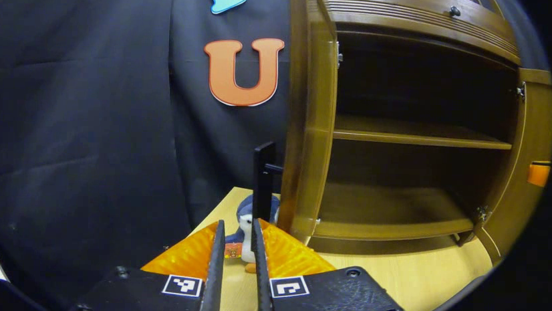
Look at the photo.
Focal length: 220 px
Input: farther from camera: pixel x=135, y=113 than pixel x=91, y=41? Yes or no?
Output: Yes.
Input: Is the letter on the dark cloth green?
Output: No, it's orange.
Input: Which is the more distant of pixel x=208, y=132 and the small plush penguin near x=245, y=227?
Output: pixel x=208, y=132
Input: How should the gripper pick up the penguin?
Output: Gently, around its body.
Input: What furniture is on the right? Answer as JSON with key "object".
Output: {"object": "wooden cabinet"}
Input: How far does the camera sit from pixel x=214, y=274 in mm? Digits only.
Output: 84
